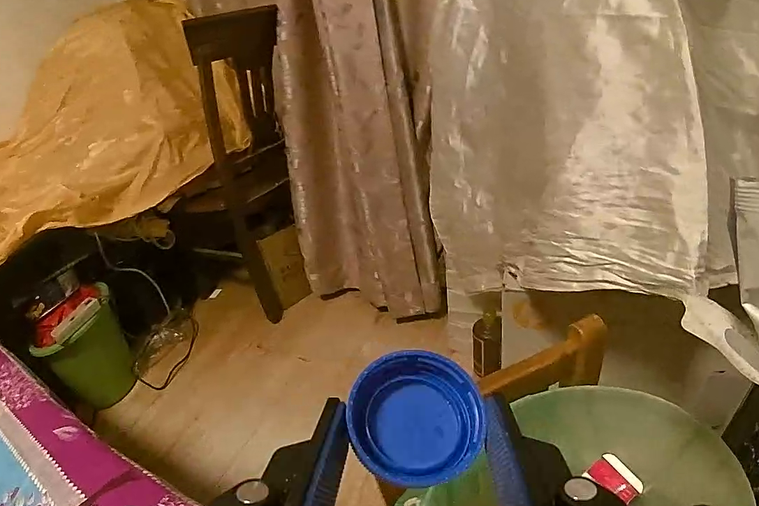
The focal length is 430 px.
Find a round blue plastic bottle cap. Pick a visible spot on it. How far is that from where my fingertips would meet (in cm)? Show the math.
Where the fingertips would meet: pixel (416, 419), depth ≈ 13.1 cm
Round blue plastic bottle cap: pixel (415, 417), depth ≈ 11.8 cm
Forward = object depth - fingertip depth = 11.8 - 13.1 = -1.3 cm
Right of the fingertips ≈ 0.0 cm
Down from the fingertips ≈ -0.4 cm
Total distance = sqrt(forward^2 + right^2 + down^2) = sqrt((-1.3)^2 + 0.0^2 + (-0.4)^2) = 1.4 cm
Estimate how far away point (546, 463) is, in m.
0.08
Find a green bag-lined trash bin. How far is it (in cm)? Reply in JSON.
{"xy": [680, 440], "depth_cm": 29.4}
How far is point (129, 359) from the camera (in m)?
1.16
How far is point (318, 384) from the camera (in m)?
1.12
